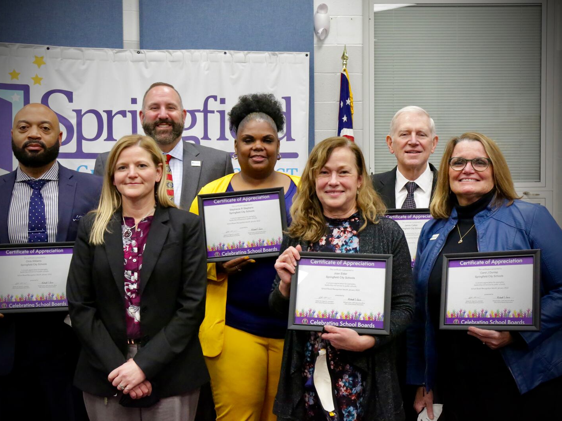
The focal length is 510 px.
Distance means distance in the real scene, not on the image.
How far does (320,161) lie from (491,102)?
14.0 feet

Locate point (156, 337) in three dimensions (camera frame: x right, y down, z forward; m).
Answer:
(-0.51, 0.52, 2.08)

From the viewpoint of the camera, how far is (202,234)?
7.49 ft

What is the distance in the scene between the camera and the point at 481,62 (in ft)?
18.4

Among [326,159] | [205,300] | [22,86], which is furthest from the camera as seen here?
[22,86]

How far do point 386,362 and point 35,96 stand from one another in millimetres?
4398

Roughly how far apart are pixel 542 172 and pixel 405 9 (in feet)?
7.70

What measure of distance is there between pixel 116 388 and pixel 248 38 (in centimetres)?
399

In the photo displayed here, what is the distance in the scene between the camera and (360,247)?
6.62ft

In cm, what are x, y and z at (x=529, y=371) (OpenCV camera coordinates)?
(100, 65, 206)

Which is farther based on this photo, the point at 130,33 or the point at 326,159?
the point at 130,33

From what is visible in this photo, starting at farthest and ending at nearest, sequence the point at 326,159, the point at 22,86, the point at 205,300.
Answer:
the point at 22,86, the point at 205,300, the point at 326,159

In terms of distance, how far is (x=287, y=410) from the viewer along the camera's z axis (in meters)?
1.99

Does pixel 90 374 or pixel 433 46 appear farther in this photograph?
pixel 433 46

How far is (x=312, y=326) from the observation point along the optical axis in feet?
6.30

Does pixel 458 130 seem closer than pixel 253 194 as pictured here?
No

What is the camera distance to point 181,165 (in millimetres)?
3373

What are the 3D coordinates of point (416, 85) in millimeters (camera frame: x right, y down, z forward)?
(1482, -1375, 5578)

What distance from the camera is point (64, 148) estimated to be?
16.0 ft

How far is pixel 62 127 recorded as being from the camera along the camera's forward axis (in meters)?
4.89

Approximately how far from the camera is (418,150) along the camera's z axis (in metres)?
2.94

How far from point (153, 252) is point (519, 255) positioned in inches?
58.5

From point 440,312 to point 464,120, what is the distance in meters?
4.05
